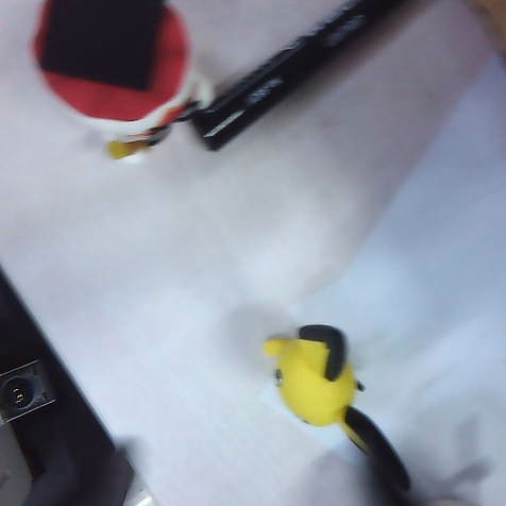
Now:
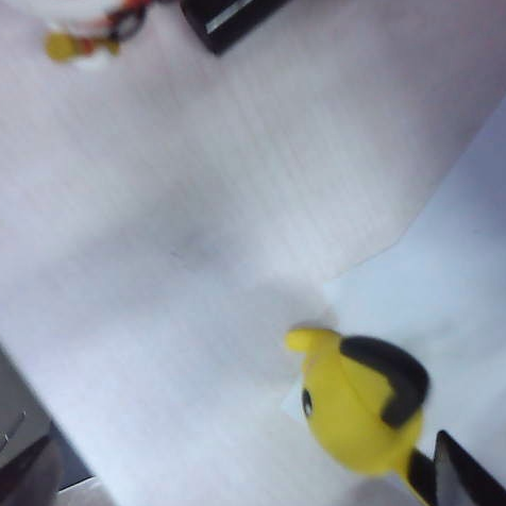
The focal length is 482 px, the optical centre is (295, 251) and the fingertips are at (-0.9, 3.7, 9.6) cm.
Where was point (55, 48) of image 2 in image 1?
[113, 149]
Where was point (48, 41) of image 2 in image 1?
[110, 146]
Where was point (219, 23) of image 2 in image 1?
[216, 132]
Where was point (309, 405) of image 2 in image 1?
[280, 378]
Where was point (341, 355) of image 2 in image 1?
[299, 339]
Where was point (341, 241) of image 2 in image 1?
[301, 275]
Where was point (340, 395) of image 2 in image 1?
[298, 367]
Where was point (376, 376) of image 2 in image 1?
[320, 345]
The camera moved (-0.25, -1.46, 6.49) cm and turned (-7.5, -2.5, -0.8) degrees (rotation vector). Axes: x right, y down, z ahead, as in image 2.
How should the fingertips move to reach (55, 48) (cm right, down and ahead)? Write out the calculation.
Match in image 1: (113, 149)
Lens distortion: small
With the camera's turn undone = (113, 149) rotated by (7.5, 2.5, 0.8) degrees = (132, 80)
Parallax in x = 132 - 55 = 77 px
Pixels from centre = 132 - 295 = -163 px
Depth = (focal length · move right - pixels from centre · move ahead) / parallax = (482 · (-0.25) - (-163) · 6.49) / 77 = (-120.5 - (-1057.87)) / 77 = 937.37 / 77 = 12.2 cm
Right of the camera = (x - centre x) · depth / focal length = (55 - 295) · 12.2 / 482 = -6.1 cm
Down from the camera = (y - centre y) · depth / focal length = (48 - 251) · 12.2 / 482 = -5.1 cm
From the fingertips = (right, down, depth) - fingertips = (-6.1, -5.1, 12.2) - (-0.9, 3.7, 9.6) = (-5.2, -8.8, 2.6) cm
Between the fingers? no
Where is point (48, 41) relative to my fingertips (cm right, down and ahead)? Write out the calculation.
Match in image 1: (110, 146)
Lens distortion: small
With the camera's turn undone = (110, 146) rotated by (7.5, 2.5, 0.8) degrees = (129, 77)
Parallax in x = 129 - 48 = 81 px
Pixels from centre = 129 - 295 = -166 px
Depth = (focal length · move right - pixels from centre · move ahead) / parallax = (482 · (-0.25) - (-166) · 6.49) / 81 = (-120.5 - (-1077.34)) / 81 = 956.84 / 81 = 11.8 cm
Right of the camera = (x - centre x) · depth / focal length = (48 - 295) · 11.8 / 482 = -6.0 cm
Down from the camera = (y - centre y) · depth / focal length = (41 - 251) · 11.8 / 482 = -5.1 cm
From the fingertips = (right, down, depth) - fingertips = (-6.0, -5.1, 11.8) - (-0.9, 3.7, 9.6) = (-5.1, -8.8, 2.2) cm
Between the fingers? no
